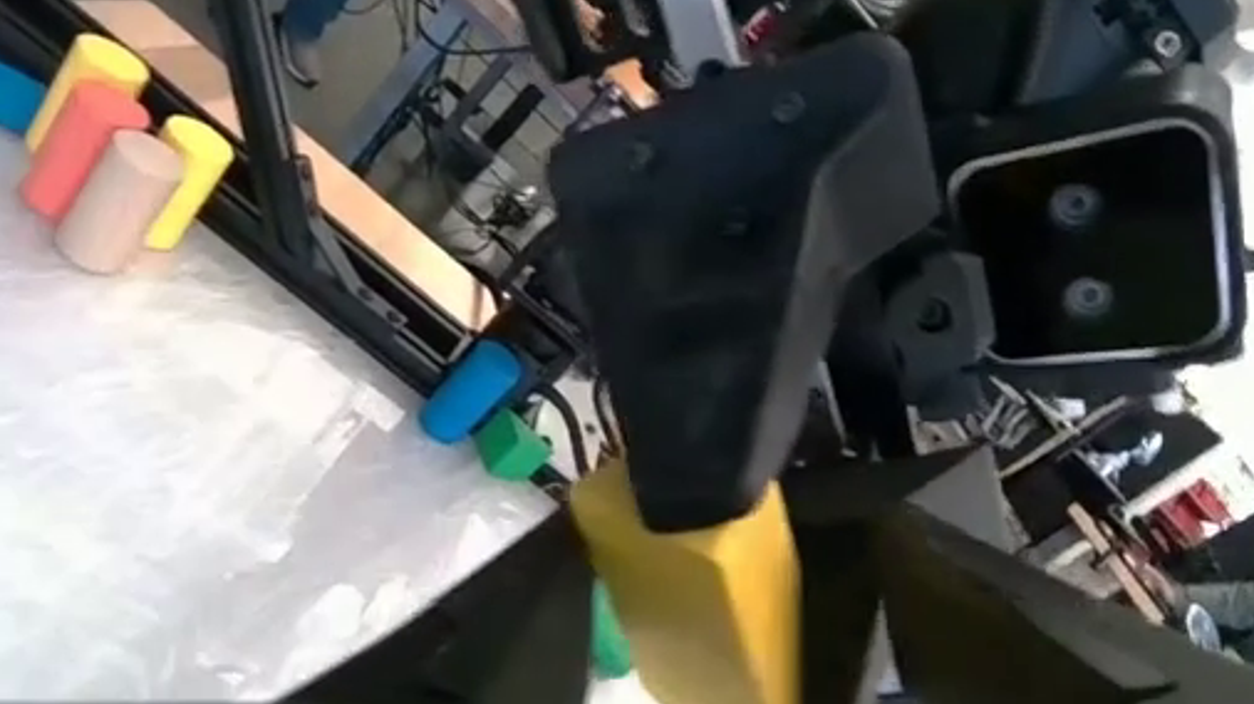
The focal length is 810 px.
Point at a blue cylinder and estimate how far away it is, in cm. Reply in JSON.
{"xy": [482, 382], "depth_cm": 46.0}
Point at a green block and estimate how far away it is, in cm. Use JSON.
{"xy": [514, 449], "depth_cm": 47.7}
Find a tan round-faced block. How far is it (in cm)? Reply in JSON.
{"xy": [140, 172], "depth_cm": 34.0}
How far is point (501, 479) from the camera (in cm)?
49.1
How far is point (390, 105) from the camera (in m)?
1.70
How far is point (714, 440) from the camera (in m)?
0.09
